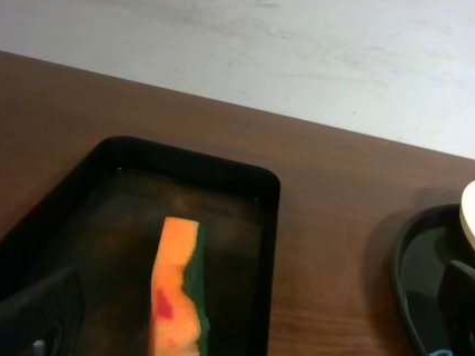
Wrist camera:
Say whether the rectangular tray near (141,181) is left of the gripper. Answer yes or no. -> Yes
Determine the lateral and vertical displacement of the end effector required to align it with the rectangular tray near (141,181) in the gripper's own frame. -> 13.0 centimeters to the left, 12.0 centimeters down.
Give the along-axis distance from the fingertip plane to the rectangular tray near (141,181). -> Approx. 25.9 centimeters.
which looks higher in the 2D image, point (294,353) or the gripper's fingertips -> The gripper's fingertips.
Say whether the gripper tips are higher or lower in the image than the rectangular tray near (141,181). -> Lower.
